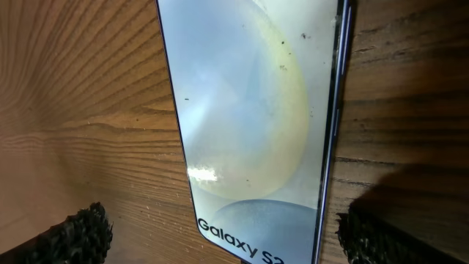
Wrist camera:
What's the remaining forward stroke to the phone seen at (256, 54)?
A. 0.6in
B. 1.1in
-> A.
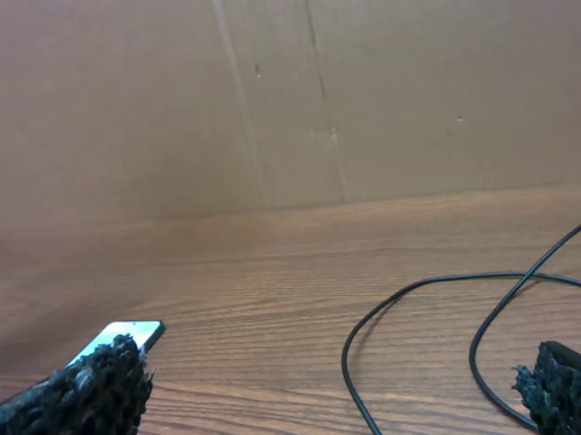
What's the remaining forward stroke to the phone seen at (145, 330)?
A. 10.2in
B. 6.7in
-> A.
